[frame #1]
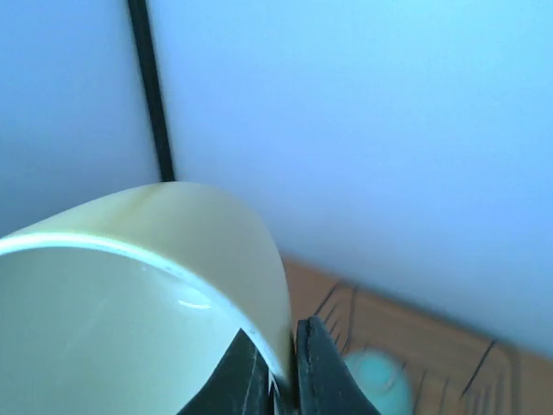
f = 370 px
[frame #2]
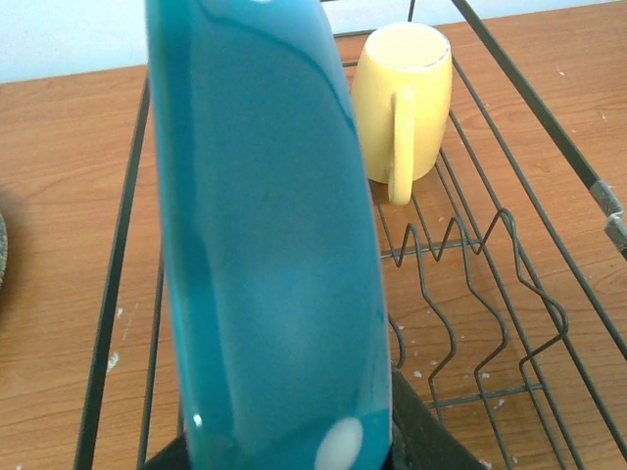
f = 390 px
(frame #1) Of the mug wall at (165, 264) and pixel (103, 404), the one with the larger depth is pixel (103, 404).
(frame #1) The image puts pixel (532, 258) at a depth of fifty-three centimetres.
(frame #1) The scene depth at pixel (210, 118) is seventy-six centimetres.
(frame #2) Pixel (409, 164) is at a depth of twenty-seven centimetres.
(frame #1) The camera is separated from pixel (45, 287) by eleven centimetres.
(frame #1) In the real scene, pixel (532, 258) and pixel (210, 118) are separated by sixty-two centimetres, point to point.
